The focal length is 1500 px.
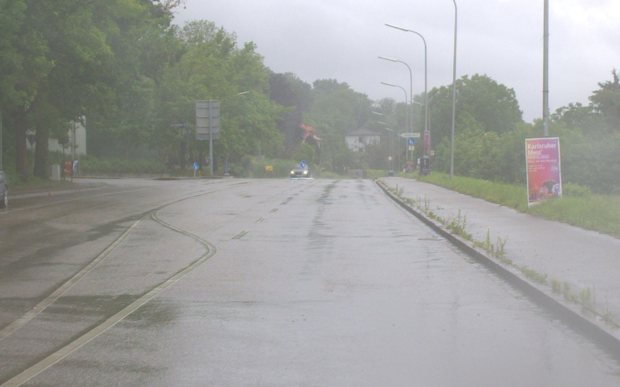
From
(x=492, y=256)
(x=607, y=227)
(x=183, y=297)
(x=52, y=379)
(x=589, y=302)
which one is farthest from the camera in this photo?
(x=607, y=227)

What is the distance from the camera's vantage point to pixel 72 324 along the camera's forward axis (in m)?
13.2

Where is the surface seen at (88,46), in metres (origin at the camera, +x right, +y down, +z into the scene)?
(-7.28, -4.79, 49.54)

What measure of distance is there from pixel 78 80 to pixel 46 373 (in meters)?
41.0

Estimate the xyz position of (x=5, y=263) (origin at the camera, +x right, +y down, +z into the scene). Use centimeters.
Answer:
(-405, 92, 2013)

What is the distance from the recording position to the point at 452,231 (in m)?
28.6

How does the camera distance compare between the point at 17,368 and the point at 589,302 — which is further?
the point at 589,302

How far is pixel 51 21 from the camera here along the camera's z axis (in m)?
48.1

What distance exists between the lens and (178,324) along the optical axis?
1337cm

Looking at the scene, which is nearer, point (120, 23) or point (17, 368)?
point (17, 368)

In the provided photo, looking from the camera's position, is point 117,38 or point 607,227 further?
point 117,38

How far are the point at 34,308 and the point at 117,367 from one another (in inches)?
153

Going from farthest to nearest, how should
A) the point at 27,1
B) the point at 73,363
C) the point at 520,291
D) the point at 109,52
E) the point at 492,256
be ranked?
the point at 109,52, the point at 27,1, the point at 492,256, the point at 520,291, the point at 73,363

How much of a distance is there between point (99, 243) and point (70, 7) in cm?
2615

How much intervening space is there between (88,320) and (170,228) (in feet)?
49.4

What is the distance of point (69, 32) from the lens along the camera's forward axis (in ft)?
161

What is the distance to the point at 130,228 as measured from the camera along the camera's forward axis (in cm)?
2850

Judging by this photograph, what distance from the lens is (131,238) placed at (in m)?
25.5

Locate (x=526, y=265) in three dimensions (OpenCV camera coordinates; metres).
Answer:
(2.68, 0.89, 18.60)

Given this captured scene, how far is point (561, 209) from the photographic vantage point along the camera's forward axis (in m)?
31.2

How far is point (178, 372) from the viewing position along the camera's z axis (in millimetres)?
10522

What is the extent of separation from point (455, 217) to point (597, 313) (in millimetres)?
18201

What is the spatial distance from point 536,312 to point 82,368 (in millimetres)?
5356
